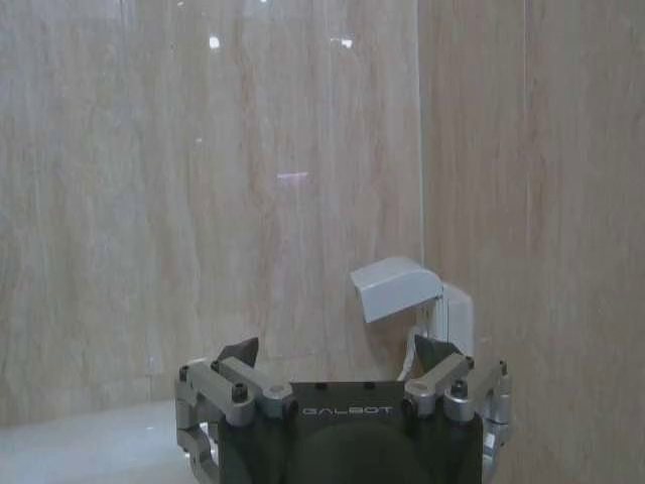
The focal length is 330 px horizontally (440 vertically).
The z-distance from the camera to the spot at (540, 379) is 31.1cm.
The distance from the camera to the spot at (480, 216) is 39.2cm.
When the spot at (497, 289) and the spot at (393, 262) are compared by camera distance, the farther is the spot at (393, 262).
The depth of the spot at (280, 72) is 51.7cm.
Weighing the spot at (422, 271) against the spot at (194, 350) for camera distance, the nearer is the spot at (422, 271).
